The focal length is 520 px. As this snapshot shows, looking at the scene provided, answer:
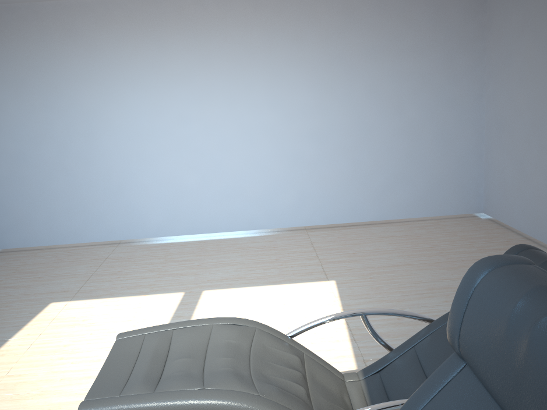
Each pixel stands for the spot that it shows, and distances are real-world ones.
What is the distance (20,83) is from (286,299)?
418cm

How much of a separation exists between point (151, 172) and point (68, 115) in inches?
46.4

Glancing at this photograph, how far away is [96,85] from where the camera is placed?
6.15 m

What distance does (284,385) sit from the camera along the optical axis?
6.70 ft

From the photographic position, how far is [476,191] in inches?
262

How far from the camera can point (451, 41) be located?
6254mm

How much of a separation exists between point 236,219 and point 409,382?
4.47 meters

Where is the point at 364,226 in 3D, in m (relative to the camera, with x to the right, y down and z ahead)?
(1.17, 0.27, 6.60)

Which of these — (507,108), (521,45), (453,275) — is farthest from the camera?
(507,108)

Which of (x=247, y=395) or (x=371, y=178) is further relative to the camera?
(x=371, y=178)

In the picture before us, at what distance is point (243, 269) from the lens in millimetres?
5256

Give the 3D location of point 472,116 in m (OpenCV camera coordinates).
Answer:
(2.47, -1.10, 6.45)

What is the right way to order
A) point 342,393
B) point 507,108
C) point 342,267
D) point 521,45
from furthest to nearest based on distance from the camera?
point 507,108 → point 521,45 → point 342,267 → point 342,393

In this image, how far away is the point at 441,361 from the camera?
226cm

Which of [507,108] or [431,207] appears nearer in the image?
[507,108]

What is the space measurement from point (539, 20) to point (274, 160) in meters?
3.18

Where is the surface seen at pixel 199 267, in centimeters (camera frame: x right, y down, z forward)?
(-78, 65, 542)

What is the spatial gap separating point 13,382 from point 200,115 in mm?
3787

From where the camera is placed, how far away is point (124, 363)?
6.92 feet

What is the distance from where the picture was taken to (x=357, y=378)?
246 cm

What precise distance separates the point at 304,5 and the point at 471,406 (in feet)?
18.3

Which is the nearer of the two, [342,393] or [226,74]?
[342,393]

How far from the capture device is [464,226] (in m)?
6.30
